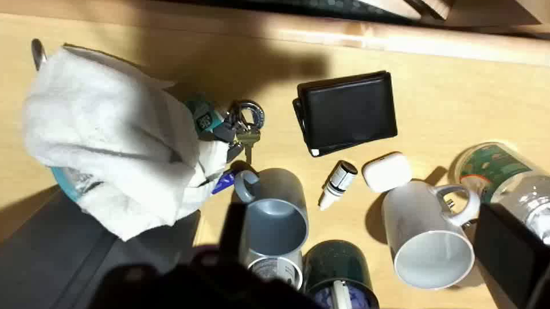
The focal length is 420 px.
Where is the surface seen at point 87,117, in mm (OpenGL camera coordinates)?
(-188, 37, -427)

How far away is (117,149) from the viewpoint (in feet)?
1.410

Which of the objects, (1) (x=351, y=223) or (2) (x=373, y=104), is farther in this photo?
(1) (x=351, y=223)

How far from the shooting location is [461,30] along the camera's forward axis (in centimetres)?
53.0

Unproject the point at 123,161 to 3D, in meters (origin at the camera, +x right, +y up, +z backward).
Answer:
(-0.151, -0.008, -0.424)

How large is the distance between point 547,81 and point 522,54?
5.0 centimetres

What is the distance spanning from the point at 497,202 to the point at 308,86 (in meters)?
0.244

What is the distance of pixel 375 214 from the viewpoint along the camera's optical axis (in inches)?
23.40

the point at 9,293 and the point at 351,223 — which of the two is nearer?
the point at 9,293

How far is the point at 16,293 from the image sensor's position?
0.364m

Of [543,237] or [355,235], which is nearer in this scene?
[543,237]

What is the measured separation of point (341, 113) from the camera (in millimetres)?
506

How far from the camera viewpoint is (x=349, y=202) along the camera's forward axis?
59.0 centimetres

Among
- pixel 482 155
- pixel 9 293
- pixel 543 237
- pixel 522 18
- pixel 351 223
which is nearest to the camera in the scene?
pixel 9 293

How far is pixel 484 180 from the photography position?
472 millimetres

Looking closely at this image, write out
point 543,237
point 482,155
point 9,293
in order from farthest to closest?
1. point 482,155
2. point 543,237
3. point 9,293

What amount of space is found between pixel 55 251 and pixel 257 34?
1.040ft

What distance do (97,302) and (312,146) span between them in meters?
0.441

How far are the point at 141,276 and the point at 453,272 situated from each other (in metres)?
0.465

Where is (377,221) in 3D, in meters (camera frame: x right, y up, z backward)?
(0.148, -0.096, -0.600)

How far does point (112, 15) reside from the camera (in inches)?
19.24

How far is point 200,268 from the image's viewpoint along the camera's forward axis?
110 mm
